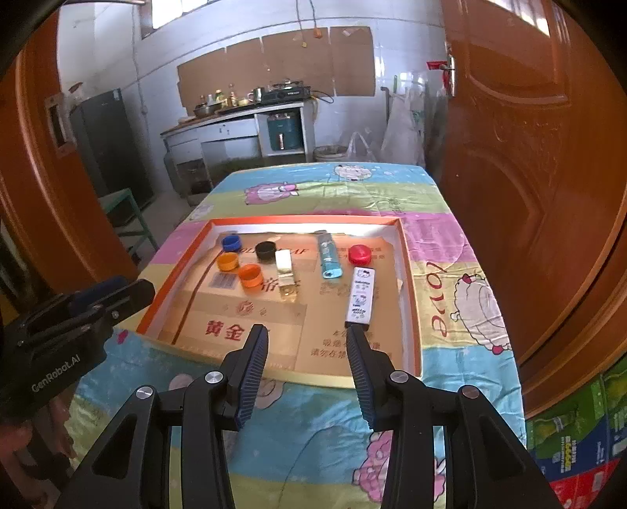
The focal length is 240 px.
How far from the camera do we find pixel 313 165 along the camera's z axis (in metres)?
0.598

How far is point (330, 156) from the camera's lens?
170.3 cm

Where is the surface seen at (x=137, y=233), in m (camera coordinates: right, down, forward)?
(-1.291, -0.259, 1.481)

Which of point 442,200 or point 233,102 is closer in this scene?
point 442,200

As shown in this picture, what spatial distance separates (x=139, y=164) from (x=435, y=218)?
297.9cm

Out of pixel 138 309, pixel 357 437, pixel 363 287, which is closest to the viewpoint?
pixel 138 309

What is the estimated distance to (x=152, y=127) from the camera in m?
1.932

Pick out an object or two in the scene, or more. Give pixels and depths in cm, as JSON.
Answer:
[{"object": "white lighter", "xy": [361, 295], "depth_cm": 25.3}, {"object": "shallow orange-rimmed tray", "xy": [301, 221], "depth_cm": 35.4}]

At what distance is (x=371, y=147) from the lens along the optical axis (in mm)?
1272

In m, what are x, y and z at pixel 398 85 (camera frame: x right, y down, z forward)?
(0.739, -1.507, 1.472)

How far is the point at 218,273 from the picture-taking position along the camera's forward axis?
1.027ft

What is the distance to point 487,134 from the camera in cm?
49.7

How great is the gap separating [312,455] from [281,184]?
1.684 ft

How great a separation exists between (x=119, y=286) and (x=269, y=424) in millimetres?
174

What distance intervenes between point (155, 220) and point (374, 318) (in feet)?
7.763

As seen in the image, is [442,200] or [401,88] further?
[401,88]

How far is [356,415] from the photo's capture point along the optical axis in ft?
0.573

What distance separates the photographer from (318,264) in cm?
31.1
